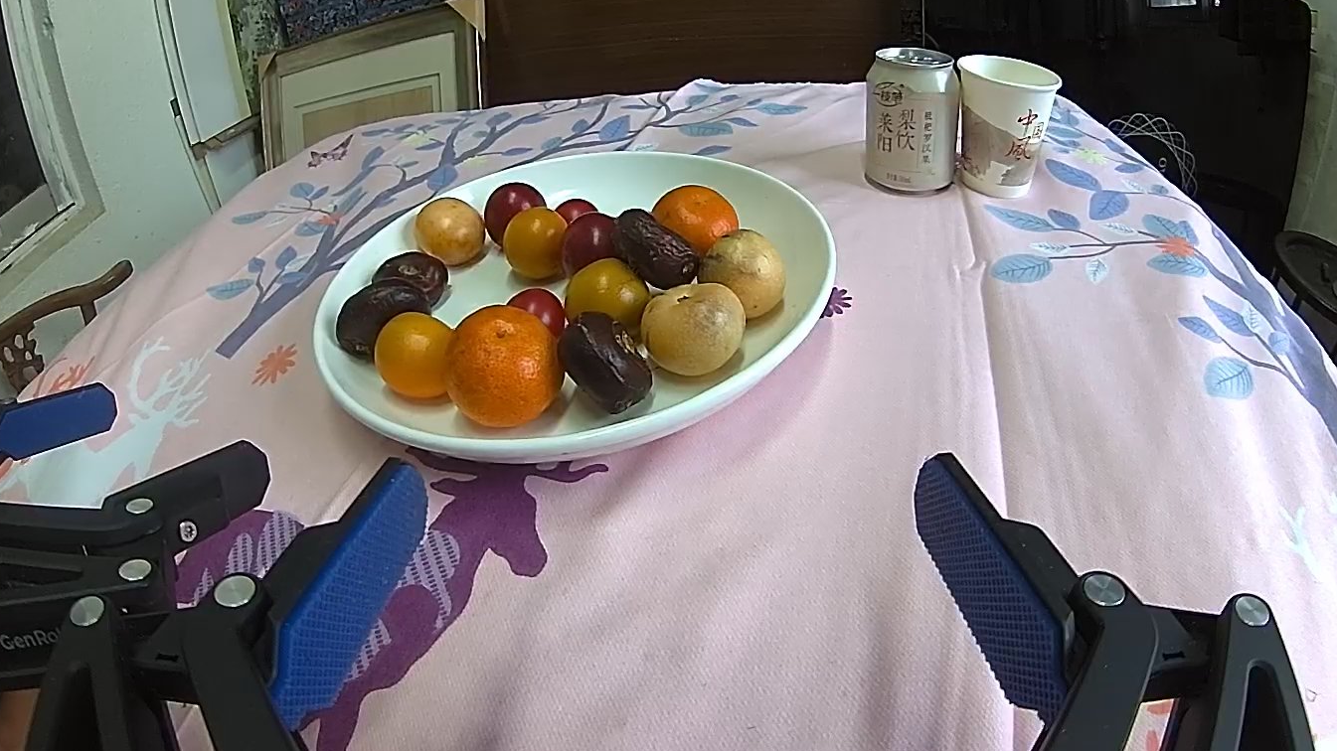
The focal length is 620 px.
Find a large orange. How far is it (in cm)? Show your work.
Position in the image: (506, 373)
Edge pixels: (445, 366), (560, 366)
Span in pixels = 560 - 445 = 115 px
Physical span ~ 4.3 cm
Distance = focal length * physical span / span in pixels = 620 * 4.3 / 115 = 23.2 cm
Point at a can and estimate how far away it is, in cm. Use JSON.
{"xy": [915, 94], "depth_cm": 35.1}
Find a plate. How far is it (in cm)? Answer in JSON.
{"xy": [616, 180], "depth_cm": 38.7}
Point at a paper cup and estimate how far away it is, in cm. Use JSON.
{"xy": [1008, 94], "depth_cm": 32.5}
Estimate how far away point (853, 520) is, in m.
0.191
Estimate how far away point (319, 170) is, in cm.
56.3
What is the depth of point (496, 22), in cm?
113.3
